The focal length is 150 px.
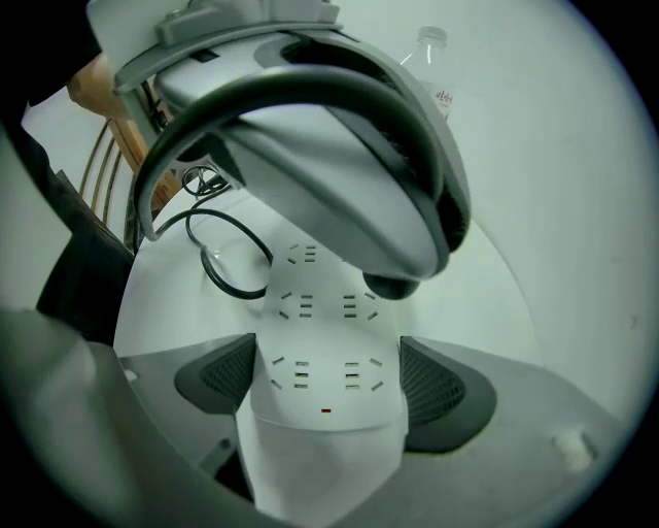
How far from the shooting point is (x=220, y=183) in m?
0.221

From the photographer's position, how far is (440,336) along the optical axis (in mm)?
112

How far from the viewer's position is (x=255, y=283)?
146 mm

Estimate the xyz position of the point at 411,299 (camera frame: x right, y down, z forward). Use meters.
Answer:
(0.077, 0.034, 0.132)

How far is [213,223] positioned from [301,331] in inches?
8.78

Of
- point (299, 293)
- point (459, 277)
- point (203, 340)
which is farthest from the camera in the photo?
point (459, 277)

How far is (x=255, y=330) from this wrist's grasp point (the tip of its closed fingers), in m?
0.059

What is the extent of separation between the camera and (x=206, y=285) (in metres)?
0.145

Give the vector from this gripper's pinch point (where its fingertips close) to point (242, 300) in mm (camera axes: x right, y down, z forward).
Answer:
(-76, -16, 30)

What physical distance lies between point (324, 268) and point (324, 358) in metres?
0.046

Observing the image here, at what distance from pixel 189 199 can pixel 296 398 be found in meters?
0.388

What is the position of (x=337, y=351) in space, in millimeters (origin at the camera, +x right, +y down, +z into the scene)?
(4, 41, 66)

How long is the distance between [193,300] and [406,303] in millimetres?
218

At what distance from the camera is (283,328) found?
0.072 metres

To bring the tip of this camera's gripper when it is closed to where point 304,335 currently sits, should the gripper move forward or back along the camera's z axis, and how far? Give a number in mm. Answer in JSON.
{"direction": "back", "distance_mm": 37}

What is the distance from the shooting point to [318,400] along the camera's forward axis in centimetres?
5.4

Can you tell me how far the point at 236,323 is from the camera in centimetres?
12.5

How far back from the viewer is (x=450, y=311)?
0.123 m

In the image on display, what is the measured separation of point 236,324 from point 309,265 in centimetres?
9.9

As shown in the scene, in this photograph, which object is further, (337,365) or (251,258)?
(251,258)

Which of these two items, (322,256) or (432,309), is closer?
(322,256)

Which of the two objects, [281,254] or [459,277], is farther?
[459,277]

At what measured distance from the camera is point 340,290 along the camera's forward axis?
80 millimetres

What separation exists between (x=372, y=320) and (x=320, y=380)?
3.7cm

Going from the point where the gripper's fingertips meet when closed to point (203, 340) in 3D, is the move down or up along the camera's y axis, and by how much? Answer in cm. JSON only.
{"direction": "down", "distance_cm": 2.1}

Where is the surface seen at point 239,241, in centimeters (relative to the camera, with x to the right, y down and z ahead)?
(-11.0, -2.5, 17.5)

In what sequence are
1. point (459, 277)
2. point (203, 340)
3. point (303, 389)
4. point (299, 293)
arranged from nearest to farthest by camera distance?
point (303, 389) < point (299, 293) < point (203, 340) < point (459, 277)
